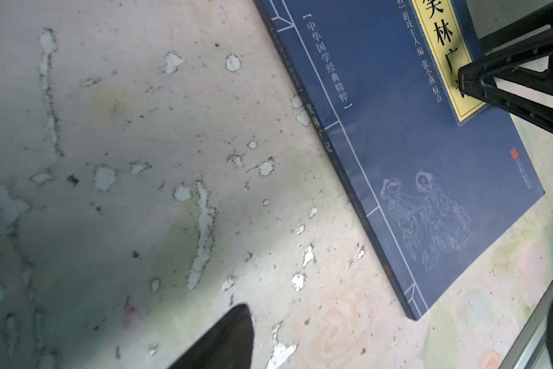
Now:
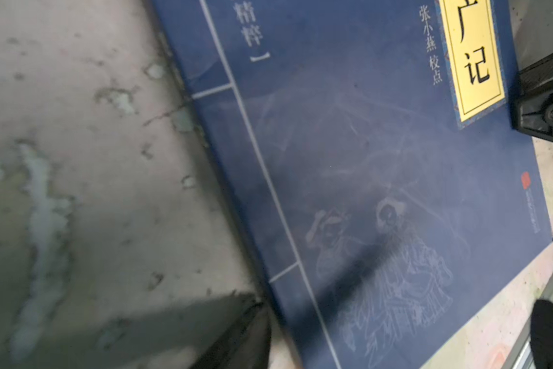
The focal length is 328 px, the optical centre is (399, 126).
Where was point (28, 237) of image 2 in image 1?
[197, 227]
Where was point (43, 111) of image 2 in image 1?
[207, 166]
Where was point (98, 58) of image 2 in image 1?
[229, 140]
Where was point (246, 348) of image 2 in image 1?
on the gripper
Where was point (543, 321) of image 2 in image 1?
on the gripper
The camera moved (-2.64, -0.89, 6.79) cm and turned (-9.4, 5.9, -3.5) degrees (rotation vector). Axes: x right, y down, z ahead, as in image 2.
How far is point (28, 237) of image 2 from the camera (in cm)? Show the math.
Same point in image 1: (197, 227)
Lens distortion: small, but non-square pixels can throw off triangulation
Depth by eye ~ 6.5 cm
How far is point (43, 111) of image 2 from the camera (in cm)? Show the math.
Same point in image 1: (207, 166)
Lens distortion: small
Without the rotation = (207, 166) rotated by (9.4, -5.9, 3.5) degrees = (159, 99)
Disparity in x = 159 - 43 = 116 px
Pixels from centre = 159 - 399 = -240 px
Depth = (focal length * move right - pixels from centre * move ahead) / disparity = (328 * (-2.64) - (-240) * 6.79) / 116 = (-865.92 - (-1629.6)) / 116 = 763.68 / 116 = 6.6 cm
